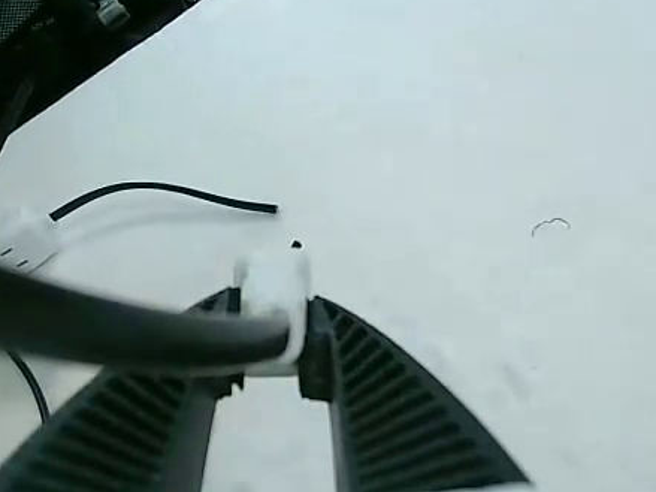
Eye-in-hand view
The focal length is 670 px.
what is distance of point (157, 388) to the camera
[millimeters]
102 mm
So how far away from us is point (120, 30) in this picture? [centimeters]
67.6 cm
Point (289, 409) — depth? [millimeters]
261 mm
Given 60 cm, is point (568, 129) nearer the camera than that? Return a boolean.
True
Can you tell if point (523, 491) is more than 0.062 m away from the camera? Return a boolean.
True
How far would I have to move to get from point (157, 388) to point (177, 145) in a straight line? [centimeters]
28.2 cm
